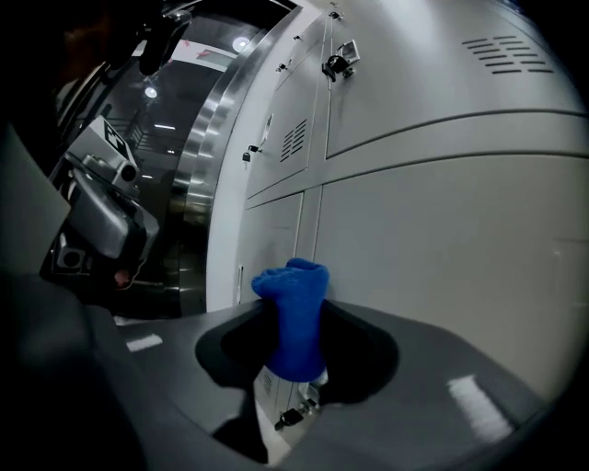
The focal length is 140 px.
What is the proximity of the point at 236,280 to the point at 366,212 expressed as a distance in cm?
37.2

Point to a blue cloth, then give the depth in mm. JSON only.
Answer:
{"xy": [293, 281], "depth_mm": 84}

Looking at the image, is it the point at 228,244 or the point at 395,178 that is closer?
the point at 395,178

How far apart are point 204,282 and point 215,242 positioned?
123 millimetres

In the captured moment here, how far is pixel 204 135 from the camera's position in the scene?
12.41 inches

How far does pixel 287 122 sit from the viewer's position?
0.787 ft

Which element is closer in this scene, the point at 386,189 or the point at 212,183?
the point at 386,189

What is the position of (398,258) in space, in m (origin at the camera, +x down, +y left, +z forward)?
(0.015, -0.065, 0.074)

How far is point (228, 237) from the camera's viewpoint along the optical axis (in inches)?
15.32

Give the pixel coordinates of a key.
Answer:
[293,417]

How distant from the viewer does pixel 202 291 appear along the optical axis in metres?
0.342

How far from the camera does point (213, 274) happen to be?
0.366m

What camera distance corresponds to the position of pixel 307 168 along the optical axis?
0.538ft

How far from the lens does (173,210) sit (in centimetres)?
29.4

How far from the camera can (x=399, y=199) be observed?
0.077 metres

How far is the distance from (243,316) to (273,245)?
145mm

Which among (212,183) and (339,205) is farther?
(212,183)

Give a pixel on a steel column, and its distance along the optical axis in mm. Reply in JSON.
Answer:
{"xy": [199, 183], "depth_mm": 326}

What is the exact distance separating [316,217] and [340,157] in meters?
0.065

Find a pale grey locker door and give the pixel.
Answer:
[443,247]

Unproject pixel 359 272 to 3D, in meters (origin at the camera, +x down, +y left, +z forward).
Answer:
(0.029, -0.047, 0.095)
